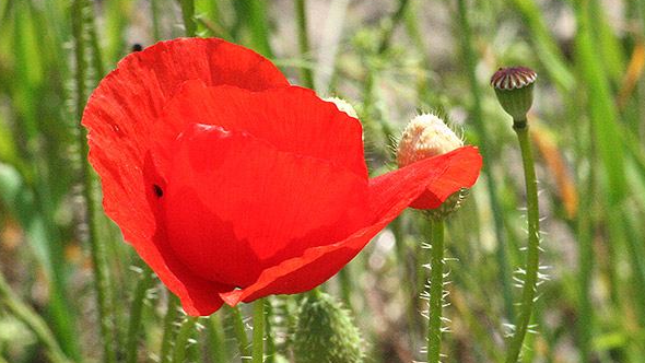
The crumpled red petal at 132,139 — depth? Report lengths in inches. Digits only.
10.0

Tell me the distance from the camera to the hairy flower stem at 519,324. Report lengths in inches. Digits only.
10.5

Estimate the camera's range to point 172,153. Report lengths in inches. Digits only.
9.8

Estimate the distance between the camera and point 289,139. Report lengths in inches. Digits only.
9.9

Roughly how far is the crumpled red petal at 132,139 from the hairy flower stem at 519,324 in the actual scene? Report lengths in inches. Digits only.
2.9

